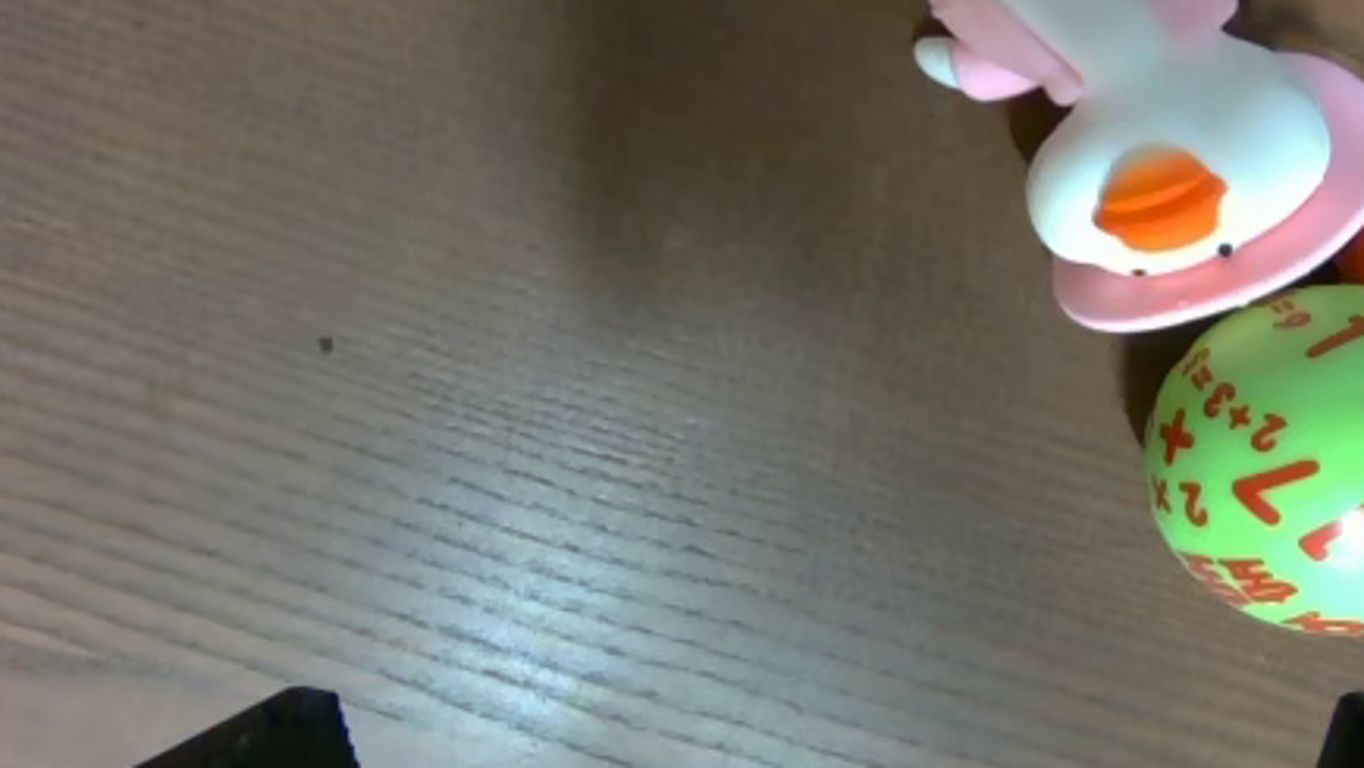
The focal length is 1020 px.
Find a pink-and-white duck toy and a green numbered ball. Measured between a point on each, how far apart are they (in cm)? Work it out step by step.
Pink-and-white duck toy: pixel (1218, 161), depth ~ 16.7 cm
Green numbered ball: pixel (1334, 446), depth ~ 16.6 cm
Gap across the image ~ 5.0 cm
Depth gap = 16.7 - 16.6 = 0.1 cm
Distance = sqrt(gap across the image**2 + depth gap**2) = sqrt(5.0**2 + 0.1**2) = 5.0 cm
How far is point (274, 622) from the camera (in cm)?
21.4
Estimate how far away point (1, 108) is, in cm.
19.3
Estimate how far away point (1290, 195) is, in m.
0.170
